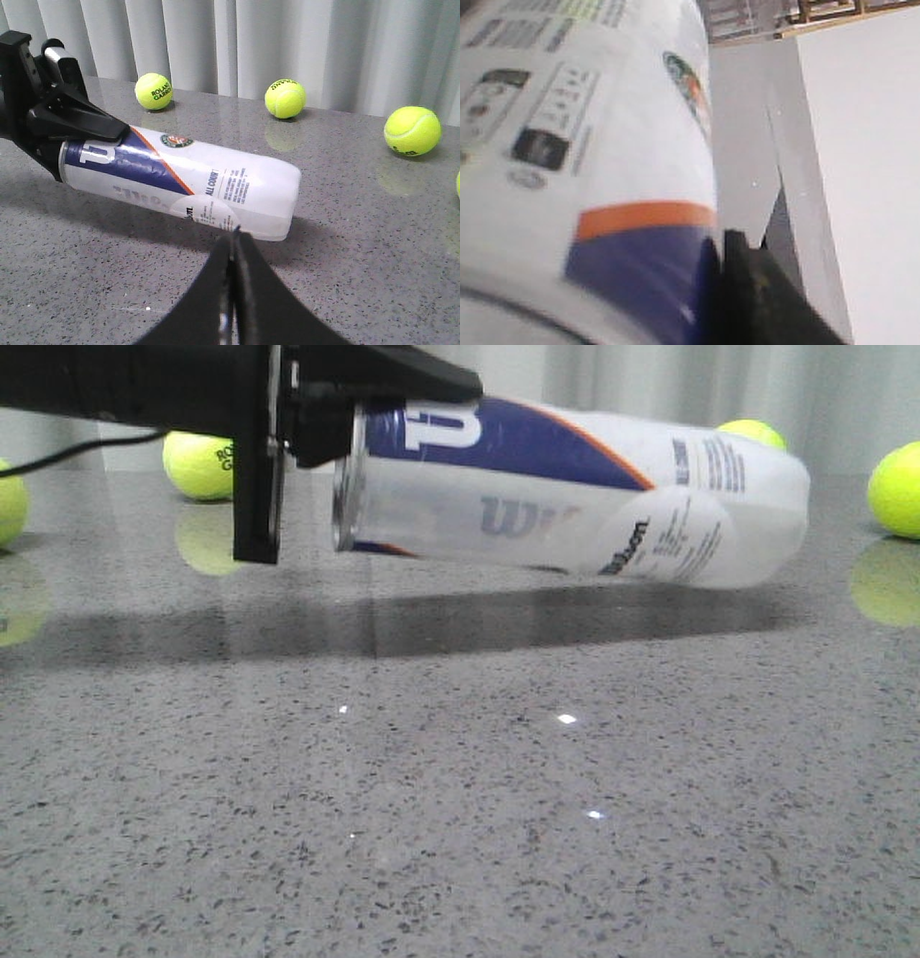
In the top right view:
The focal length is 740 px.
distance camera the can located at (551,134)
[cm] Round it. 11 centimeters.
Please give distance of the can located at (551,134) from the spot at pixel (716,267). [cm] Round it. 3 centimeters.
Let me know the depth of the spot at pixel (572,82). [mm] 128 millimeters.
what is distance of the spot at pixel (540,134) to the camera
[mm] 112 millimeters.
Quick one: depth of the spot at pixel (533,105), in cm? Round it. 12 centimeters.
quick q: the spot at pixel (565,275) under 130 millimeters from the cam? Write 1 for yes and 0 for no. 1
